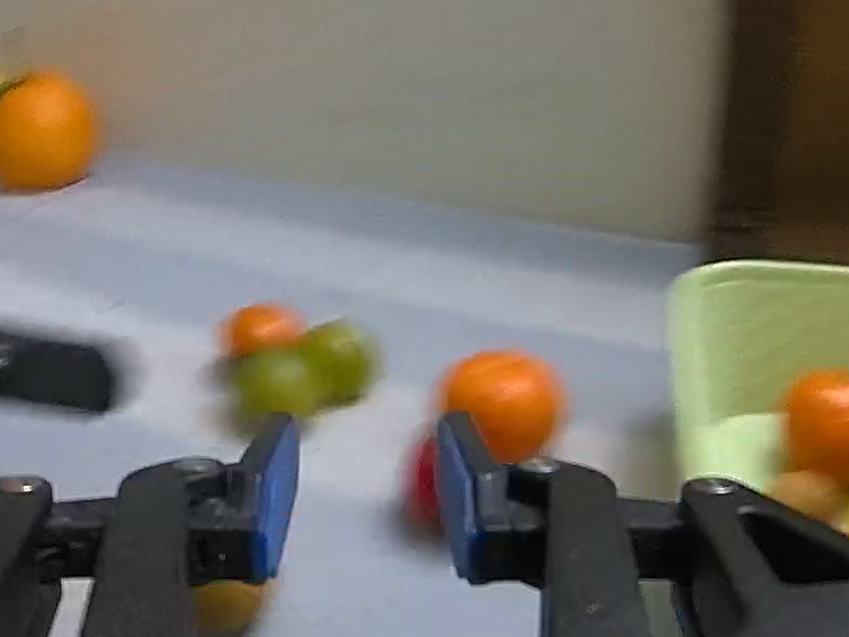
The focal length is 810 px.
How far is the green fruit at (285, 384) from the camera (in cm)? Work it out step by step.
Physical size ≈ 3.2 cm
Opposite edges: (235, 390), (321, 381)
Size in the image = √((321 − 235)² + (390 − 381)²) = 86 px
Depth = focal length × physical size / size in the image = 810 × 3.2 / 86 = 30.1 cm
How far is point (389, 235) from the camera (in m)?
0.472
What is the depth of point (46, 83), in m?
0.532
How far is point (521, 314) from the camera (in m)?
0.388
